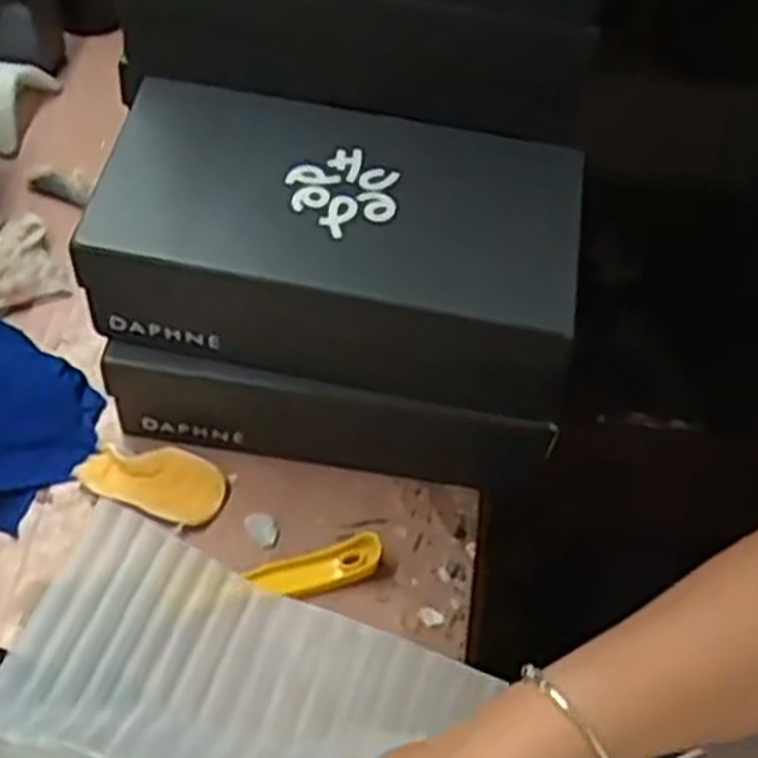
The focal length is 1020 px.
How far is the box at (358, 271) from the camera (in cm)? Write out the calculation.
Opposite edges: (74, 232), (575, 317)
Real size ≈ 32.9 cm
Size in pixels = √((575 - 74)² + (317 - 232)²) = 508 px
Depth = focal length · real size / size in pixels = 1020 · 32.9 / 508 = 66.1 cm
